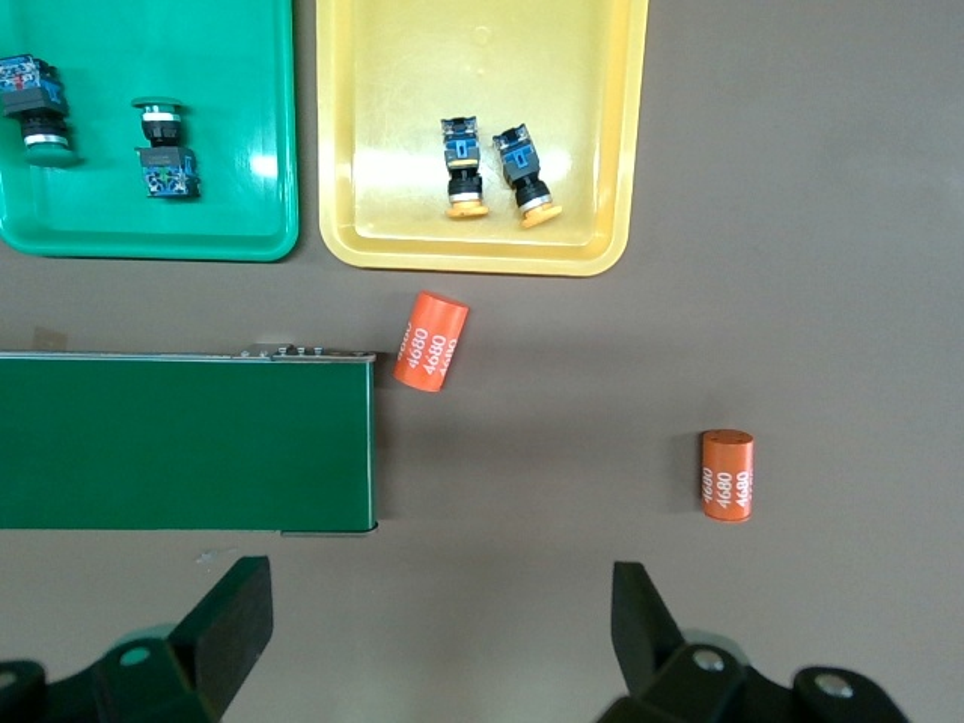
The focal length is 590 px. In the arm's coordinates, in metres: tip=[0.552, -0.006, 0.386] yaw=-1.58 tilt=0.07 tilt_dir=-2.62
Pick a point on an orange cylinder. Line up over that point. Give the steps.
Orange cylinder: pixel (728, 448)
Spot straight below the gripper: (456, 356)
Error right in the image ~ 0.253 m
Error up in the image ~ -0.087 m
Image right, in the arm's axes = (cos(yaw), sin(yaw)) = (cos(-1.58), sin(-1.58)) = (-0.009, -1.000)
Image up, in the arm's axes = (-sin(yaw), cos(yaw)) = (1.000, -0.009)
Move = error right * image right + error up * image up = 0.253 * (-0.009, -1.000) + (-0.087) * (1.000, -0.009) = (-0.089, -0.252) m
New position = tip + move = (0.552, -0.006) + (-0.089, -0.252) = (0.463, -0.258) m
Distance to move = sqrt((-0.089)**2 + (-0.252)**2) = 0.267 m
Lined up already (within 0.02 m)? 0.267 >= 0.02, so no
